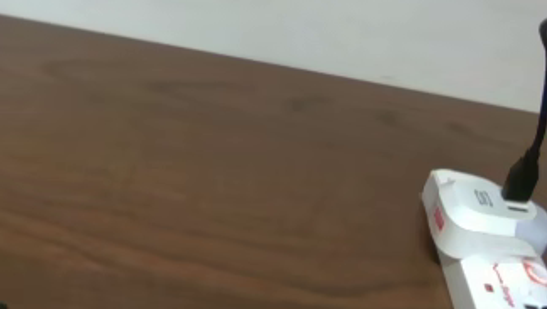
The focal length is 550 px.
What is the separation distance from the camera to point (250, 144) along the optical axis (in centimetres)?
46.0

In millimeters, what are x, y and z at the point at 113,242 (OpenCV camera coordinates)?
(-99, 54, 337)

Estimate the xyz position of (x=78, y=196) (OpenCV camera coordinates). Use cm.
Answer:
(-13.1, 2.8, 36.7)

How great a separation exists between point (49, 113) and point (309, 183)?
22.0cm

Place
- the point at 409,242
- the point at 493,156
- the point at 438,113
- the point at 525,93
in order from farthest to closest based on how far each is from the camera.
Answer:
the point at 525,93, the point at 438,113, the point at 493,156, the point at 409,242

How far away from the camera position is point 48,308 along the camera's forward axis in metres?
0.288

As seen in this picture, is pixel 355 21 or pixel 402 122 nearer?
pixel 402 122

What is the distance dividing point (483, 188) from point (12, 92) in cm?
38.5

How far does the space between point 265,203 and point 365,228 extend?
0.073 metres

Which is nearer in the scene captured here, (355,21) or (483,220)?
(483,220)

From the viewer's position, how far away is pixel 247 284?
0.326 meters

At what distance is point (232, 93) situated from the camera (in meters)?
0.529

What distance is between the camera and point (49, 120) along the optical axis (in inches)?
17.26

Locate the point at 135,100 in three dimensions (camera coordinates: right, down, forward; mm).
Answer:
(-124, -49, 489)

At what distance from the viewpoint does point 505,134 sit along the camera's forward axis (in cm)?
55.6

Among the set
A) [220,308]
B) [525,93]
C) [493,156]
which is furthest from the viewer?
[525,93]

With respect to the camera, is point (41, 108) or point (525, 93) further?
point (525, 93)

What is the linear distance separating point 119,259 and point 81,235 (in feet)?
0.102

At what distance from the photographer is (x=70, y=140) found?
1.372ft

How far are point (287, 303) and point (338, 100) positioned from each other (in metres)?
0.282

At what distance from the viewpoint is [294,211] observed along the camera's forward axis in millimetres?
392

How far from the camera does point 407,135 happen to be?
0.518 meters

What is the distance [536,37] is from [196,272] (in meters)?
0.457
